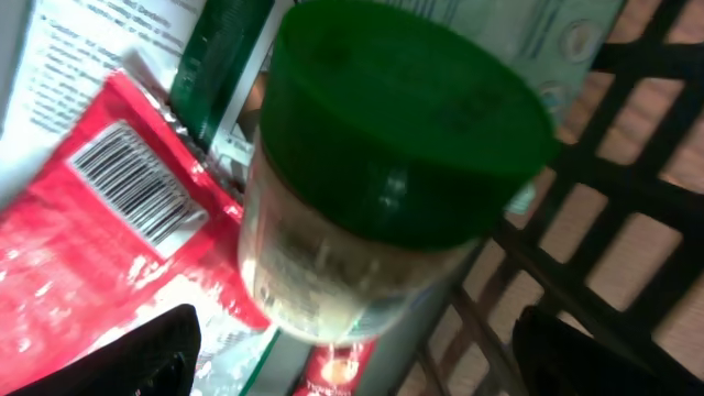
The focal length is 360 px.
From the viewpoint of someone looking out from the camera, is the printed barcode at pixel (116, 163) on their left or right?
Left

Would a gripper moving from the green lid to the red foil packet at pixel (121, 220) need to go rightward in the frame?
No

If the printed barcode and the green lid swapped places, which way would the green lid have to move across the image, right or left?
Left

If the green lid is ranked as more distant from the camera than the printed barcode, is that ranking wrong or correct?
Wrong

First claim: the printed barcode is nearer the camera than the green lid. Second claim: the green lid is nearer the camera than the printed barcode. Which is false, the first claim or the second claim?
The first claim

